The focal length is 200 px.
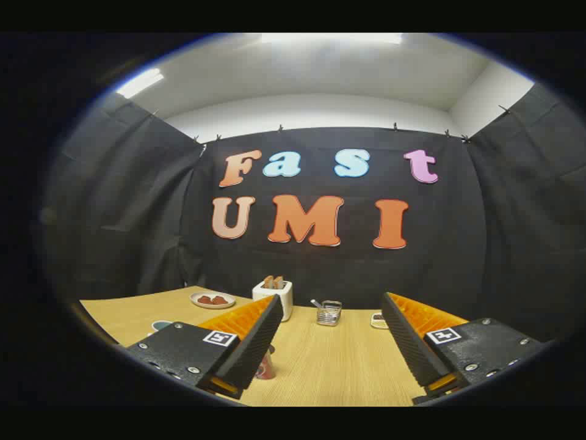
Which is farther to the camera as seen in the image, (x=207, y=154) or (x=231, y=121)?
(x=231, y=121)

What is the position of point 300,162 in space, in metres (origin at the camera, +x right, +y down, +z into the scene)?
(0.034, -0.360, 1.043)

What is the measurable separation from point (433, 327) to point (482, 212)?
44.34 inches

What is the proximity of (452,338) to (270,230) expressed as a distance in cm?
99.2

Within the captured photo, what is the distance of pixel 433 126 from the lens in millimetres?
1434

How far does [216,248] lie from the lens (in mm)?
1113

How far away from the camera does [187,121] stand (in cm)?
200.7

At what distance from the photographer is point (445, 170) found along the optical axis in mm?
802

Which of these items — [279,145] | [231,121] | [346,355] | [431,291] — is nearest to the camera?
[346,355]

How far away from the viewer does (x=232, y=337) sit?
0.076 metres

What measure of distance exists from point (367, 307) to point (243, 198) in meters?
0.940

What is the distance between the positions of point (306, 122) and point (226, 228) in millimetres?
1344

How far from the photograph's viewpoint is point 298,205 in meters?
0.999

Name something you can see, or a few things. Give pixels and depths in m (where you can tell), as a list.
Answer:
- plate (212, 299): 0.871 m
- wooden table (332, 367): 0.367 m
- small wire basket (328, 313)
- white toaster (286, 302)

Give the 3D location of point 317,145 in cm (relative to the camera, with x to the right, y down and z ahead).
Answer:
(12.3, -48.9, 104.1)

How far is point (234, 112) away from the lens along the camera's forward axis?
1857 millimetres

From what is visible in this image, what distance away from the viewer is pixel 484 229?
667 millimetres

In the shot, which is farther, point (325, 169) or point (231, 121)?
point (231, 121)
